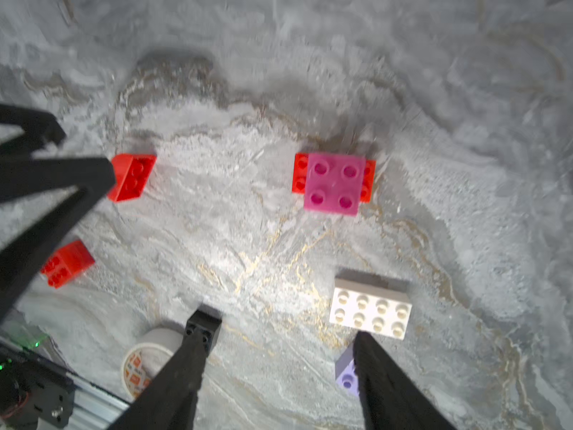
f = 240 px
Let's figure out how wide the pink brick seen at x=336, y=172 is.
3.2 centimeters
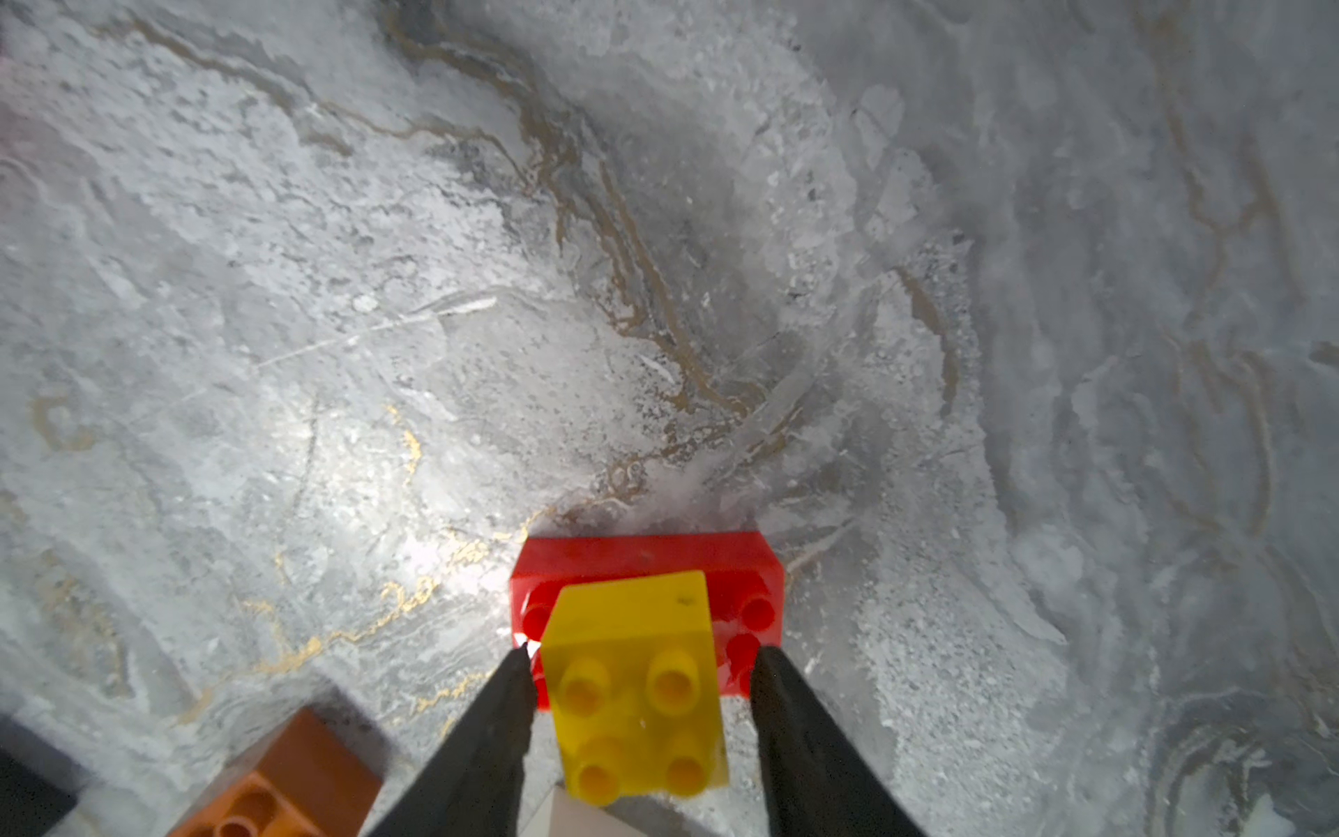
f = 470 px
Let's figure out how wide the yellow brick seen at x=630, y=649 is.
2.9 centimeters
